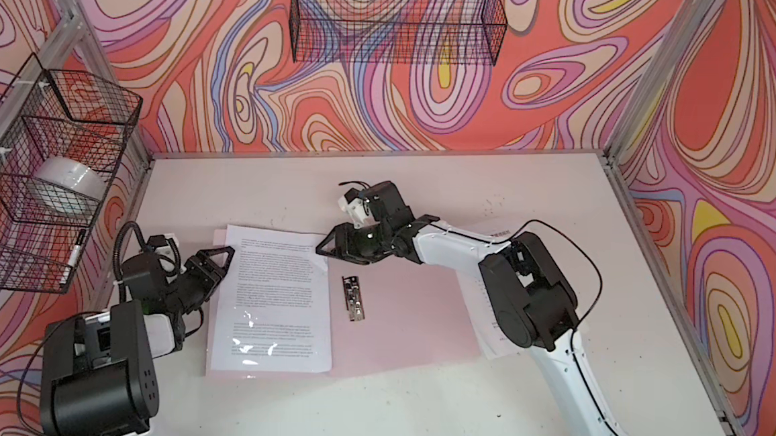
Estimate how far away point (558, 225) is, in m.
1.098
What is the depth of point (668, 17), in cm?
101.4
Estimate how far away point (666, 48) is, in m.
1.043
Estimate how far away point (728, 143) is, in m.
0.891
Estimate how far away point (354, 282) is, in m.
0.997
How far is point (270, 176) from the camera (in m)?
1.258
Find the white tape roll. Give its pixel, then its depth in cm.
(70, 185), 74.4 cm
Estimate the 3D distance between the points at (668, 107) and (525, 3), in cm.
40.2
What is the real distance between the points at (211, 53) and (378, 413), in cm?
80.1
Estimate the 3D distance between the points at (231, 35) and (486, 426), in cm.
90.2
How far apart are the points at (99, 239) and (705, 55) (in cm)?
117.4
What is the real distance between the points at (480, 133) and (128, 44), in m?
0.833
